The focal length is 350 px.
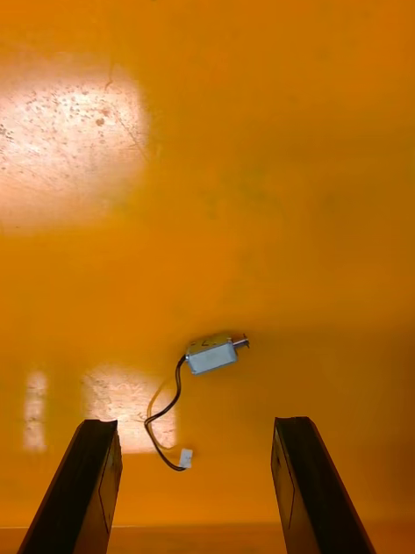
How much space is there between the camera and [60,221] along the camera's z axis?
0.468ft

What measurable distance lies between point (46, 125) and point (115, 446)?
118 mm

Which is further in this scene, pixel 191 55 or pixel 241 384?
pixel 241 384

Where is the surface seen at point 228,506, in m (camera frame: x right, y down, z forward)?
(0.012, 0.125, 0.190)

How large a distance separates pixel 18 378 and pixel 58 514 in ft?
0.365

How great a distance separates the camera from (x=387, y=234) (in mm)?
145

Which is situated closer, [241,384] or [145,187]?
[145,187]

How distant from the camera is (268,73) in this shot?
127 millimetres

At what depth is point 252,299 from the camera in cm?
15.4

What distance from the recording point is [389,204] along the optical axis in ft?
0.464

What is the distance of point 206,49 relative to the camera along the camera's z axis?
0.124 m

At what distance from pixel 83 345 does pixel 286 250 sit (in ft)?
0.333

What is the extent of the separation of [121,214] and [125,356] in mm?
66

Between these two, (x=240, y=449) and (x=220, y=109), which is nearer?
(x=220, y=109)

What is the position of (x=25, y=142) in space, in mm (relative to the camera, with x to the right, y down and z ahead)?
(-72, -53, 133)

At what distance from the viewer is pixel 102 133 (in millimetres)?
132

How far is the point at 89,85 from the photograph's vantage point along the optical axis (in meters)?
0.127

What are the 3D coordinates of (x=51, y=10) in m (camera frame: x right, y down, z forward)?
(-0.056, -0.096, 0.120)

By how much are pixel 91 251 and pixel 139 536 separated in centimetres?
16.1

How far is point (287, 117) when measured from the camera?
131 mm
